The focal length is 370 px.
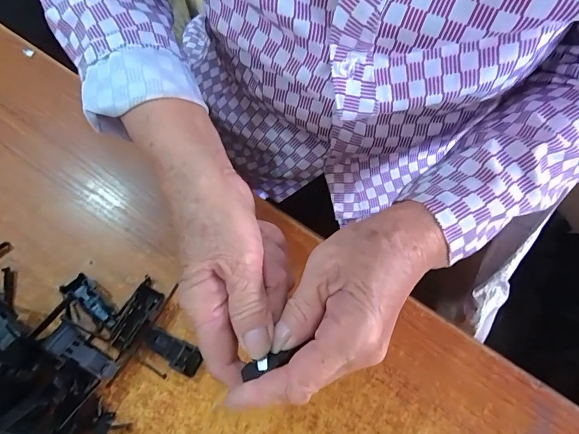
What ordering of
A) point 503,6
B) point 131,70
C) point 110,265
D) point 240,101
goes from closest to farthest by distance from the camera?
point 503,6 < point 131,70 < point 110,265 < point 240,101

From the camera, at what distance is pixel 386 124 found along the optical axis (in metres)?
0.298

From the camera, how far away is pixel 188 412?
27.1 cm

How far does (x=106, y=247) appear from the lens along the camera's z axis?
311mm

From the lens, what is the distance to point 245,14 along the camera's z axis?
9.98 inches

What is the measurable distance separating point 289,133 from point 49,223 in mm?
224

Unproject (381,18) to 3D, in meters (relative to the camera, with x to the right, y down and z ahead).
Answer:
(0.051, -0.109, 0.203)

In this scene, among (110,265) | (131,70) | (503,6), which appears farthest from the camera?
(110,265)

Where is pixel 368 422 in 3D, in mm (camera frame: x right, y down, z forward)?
(58, 151, 271)

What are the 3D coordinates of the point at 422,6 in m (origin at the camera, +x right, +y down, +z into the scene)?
(0.069, -0.110, 0.192)

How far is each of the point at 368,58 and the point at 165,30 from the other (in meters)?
0.143

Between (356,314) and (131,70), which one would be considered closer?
(356,314)

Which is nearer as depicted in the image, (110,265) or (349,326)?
(349,326)

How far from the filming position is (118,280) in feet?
0.989

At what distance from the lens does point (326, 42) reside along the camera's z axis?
0.229 m

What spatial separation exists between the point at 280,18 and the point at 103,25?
4.65 inches

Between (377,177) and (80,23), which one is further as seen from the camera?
(377,177)

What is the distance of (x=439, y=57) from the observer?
0.231 m

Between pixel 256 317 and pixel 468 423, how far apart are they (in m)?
0.188

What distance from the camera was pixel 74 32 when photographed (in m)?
0.251

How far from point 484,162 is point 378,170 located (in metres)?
0.142

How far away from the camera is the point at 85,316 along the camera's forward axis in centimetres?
28.9
